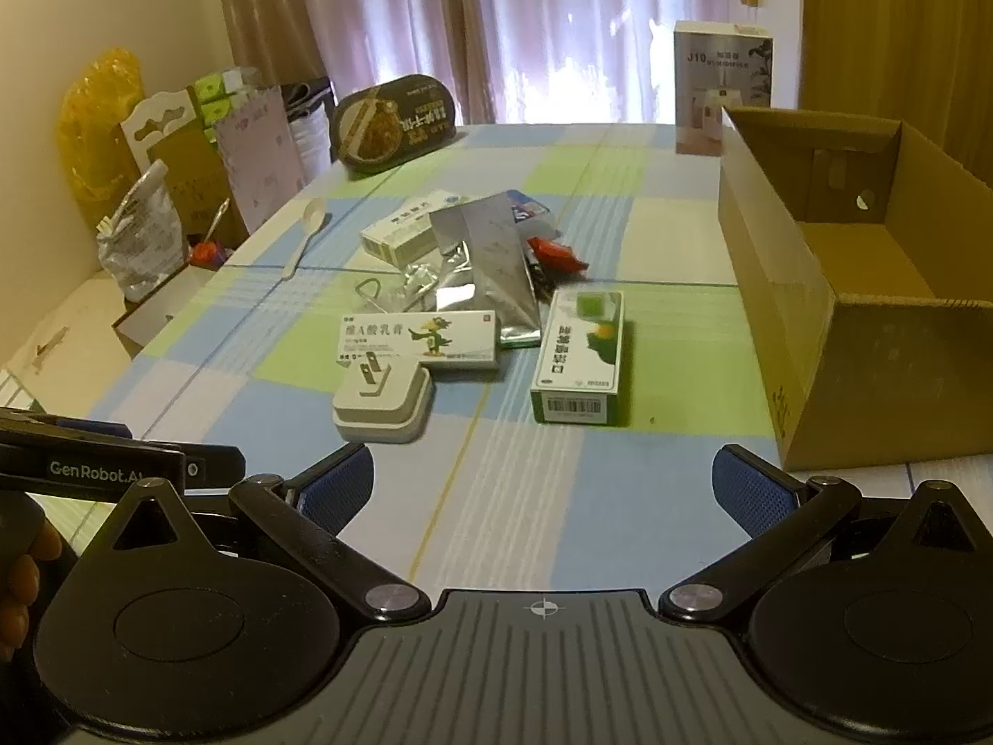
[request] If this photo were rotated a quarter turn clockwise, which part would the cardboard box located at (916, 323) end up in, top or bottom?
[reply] bottom
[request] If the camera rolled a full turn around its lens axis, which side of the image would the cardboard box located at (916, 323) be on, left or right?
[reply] right
